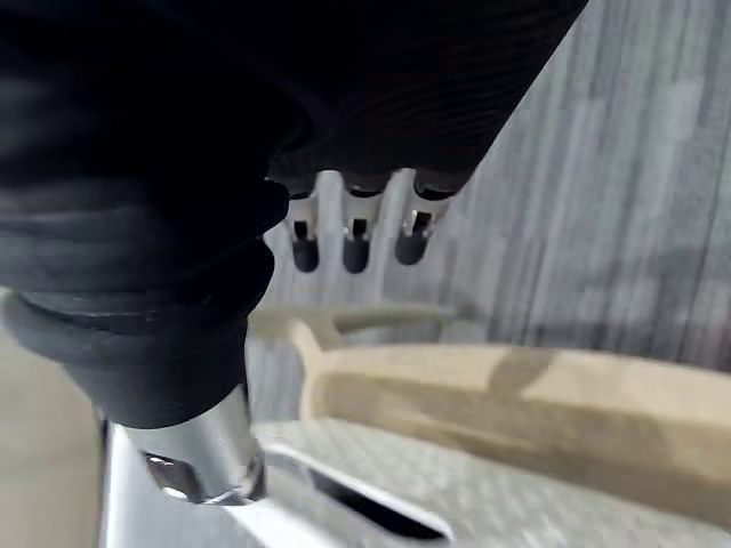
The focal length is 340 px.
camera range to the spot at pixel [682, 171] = 41.1 cm
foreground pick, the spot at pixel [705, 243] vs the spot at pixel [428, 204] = The spot at pixel [428, 204]
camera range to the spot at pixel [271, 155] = 5.3 cm
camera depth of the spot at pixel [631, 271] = 44.5 cm
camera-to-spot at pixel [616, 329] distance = 45.3 cm
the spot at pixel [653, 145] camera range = 43.3 cm
